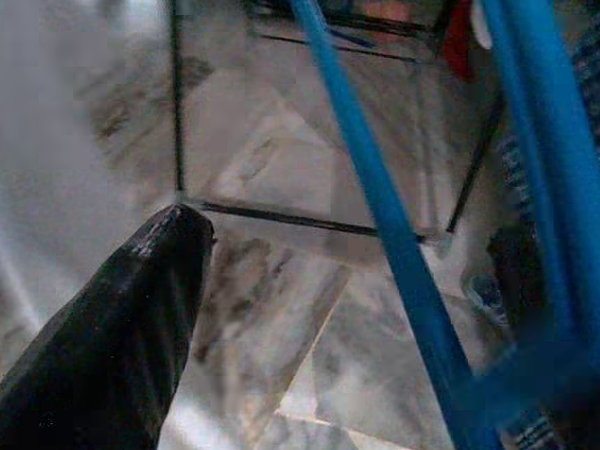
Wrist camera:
what is distance of the spot at [237, 112] to the camera
[metres]
=> About 1.025 m
What's the z-distance of the spot at [323, 398] from the camera in metres?
=> About 0.700 m
Tell me the distance between the camera and the spot at [571, 169]. [metres]
=> About 0.063 m
I'd like to know the distance between the spot at [323, 398] and the spot at [571, 169]. [metres]
=> About 0.699 m
I need to know which is nearer the camera, the spot at [331, 258] or the spot at [251, 125].
=> The spot at [331, 258]
So how far away from us is the spot at [382, 85] in this picture in metres?
=> About 1.105 m
distance camera the spot at [149, 86]
[metres]
=> About 1.066 m
Straight-line distance, the spot at [331, 258] to the spot at [149, 86] in metres?
=> About 0.629 m
